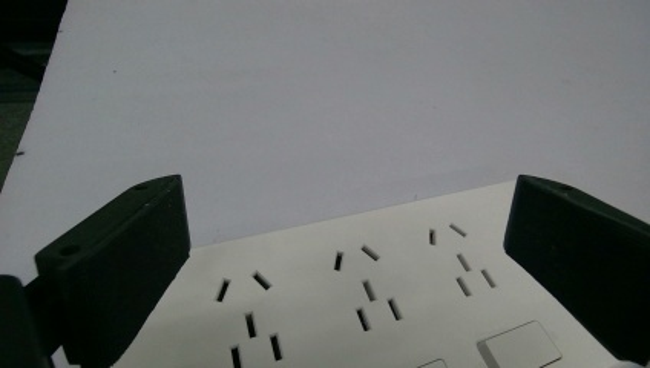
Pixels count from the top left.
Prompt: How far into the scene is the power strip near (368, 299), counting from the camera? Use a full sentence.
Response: As far as I can tell, the power strip near (368, 299) is 4.9 inches from the camera.

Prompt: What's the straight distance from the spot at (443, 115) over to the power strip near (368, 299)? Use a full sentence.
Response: Between the spot at (443, 115) and the power strip near (368, 299), the distance is 6.7 inches.

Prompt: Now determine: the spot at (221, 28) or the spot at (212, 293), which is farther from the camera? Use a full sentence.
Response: Of the two, the spot at (221, 28) and the spot at (212, 293), the farther is the spot at (221, 28).

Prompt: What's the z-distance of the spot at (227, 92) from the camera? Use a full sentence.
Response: The spot at (227, 92) appears at a camera distance of 9.1 inches.

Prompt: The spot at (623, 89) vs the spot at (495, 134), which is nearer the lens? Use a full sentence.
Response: Of the spot at (623, 89) and the spot at (495, 134), the one in front from the camera's view is the spot at (495, 134).

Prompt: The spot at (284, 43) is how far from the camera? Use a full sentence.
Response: The camera is separated from the spot at (284, 43) by 11.0 inches.

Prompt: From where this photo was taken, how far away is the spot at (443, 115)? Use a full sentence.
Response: The camera is separated from the spot at (443, 115) by 9.7 inches.

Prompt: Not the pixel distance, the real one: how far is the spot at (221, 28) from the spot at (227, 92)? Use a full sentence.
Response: Measured in 3D, the distance from the spot at (221, 28) to the spot at (227, 92) is 3.6 inches.

